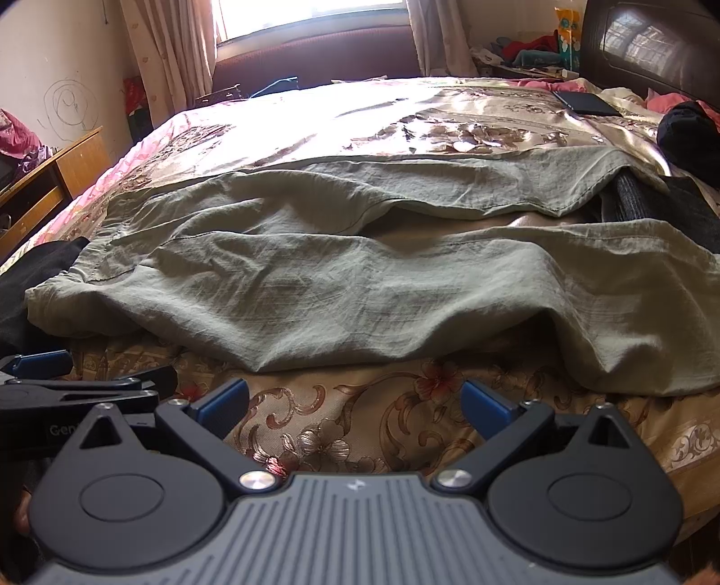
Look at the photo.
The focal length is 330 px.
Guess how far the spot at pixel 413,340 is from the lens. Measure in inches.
7.4 inches
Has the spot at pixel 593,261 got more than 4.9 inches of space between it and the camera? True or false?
True
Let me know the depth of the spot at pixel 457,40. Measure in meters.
1.526 meters
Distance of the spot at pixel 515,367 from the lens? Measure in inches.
7.3 inches
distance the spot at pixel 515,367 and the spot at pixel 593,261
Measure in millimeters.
114 millimeters
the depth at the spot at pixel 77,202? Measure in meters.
0.634 meters
